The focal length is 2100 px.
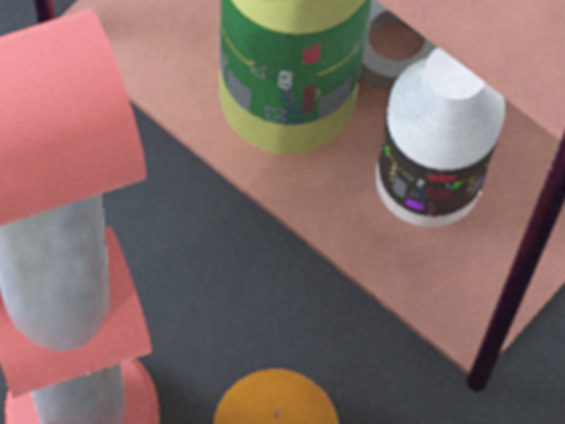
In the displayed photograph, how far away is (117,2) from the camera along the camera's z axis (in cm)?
119.4

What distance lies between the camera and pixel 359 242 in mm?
1146

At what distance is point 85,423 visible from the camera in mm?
1023

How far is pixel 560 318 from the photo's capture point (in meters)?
1.140

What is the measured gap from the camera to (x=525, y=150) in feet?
3.832

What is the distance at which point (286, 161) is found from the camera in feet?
3.811

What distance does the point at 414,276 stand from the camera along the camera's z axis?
113.9 cm

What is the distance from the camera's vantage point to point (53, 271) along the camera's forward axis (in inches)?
31.20
